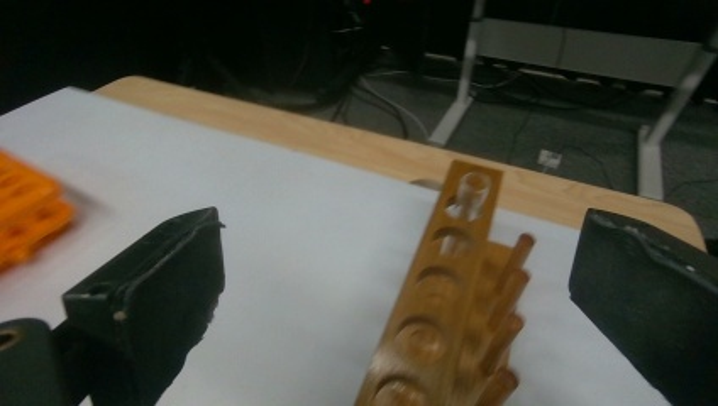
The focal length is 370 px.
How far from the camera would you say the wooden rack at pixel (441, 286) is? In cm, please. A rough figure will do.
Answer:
~18 cm
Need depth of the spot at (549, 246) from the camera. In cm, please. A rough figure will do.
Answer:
~31 cm
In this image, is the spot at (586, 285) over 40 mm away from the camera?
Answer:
yes
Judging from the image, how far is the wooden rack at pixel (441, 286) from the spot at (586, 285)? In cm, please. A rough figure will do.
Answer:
~10 cm
